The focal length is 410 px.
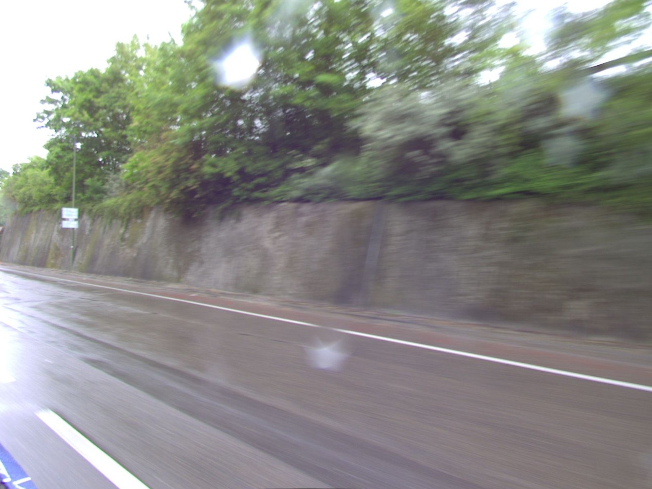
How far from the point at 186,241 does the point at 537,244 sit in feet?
38.7

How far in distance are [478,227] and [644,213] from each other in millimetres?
2310

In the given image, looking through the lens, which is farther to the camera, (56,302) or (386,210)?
(56,302)

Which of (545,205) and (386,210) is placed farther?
(386,210)

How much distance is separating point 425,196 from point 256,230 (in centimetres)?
548

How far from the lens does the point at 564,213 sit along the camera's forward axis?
253 inches

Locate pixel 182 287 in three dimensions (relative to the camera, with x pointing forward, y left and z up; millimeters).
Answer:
(14227, 5086, -1481)

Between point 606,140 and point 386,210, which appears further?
point 386,210

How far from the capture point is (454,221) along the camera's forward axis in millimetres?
7717

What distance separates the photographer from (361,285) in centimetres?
883

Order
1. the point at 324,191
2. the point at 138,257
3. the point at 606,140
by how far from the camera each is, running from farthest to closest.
1. the point at 138,257
2. the point at 324,191
3. the point at 606,140

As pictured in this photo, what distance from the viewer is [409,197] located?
8544 millimetres

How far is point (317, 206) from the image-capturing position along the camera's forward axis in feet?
34.1

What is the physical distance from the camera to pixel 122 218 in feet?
64.5

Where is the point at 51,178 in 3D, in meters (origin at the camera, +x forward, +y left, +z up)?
(28.02, 19.43, 4.56)

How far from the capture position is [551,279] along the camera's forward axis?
6.40 metres

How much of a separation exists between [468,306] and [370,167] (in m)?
4.84

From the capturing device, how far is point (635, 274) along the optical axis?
5.71m

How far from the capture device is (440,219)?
312 inches

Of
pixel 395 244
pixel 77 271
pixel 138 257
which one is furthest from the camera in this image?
pixel 77 271

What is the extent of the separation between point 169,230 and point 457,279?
12.2 m

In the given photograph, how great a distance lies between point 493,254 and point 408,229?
1.83 metres

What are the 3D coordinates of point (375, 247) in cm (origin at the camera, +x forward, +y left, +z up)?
(879, -107, -7)
